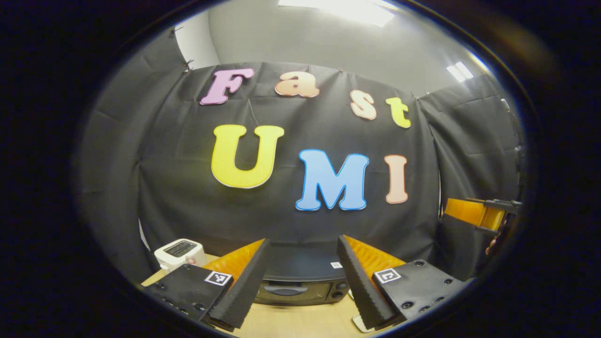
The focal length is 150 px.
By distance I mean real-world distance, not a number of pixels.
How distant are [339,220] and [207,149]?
74.4 centimetres

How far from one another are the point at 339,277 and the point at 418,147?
3.311ft

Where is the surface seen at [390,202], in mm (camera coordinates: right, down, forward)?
(501, 192, 713)

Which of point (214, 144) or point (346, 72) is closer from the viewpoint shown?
point (214, 144)

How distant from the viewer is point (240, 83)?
27.49 inches

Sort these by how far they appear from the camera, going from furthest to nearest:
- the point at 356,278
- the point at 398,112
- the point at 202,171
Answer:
the point at 398,112 > the point at 202,171 > the point at 356,278

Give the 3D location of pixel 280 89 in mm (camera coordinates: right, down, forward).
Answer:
(-114, -525, 723)

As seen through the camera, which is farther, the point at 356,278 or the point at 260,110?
the point at 260,110

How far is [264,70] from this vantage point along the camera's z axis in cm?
73.2

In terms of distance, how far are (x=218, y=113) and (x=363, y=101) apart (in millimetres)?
849

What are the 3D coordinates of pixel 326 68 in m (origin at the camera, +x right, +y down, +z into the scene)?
(0.176, -0.803, 0.786)

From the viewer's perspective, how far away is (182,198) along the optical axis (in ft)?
1.85

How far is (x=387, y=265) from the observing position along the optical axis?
7.6 centimetres

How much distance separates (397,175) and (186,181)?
1122 millimetres

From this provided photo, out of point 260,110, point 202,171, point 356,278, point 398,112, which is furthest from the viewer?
point 398,112

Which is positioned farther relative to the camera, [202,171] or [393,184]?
[393,184]

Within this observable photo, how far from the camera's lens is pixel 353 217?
67.9 cm

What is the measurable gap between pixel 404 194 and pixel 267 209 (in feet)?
2.53

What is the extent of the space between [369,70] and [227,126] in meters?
1.21

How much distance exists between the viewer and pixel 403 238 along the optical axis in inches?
27.19

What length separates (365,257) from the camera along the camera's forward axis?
9.5 cm

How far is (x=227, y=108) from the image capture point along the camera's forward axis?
2.200 ft

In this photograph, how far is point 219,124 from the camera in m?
0.65
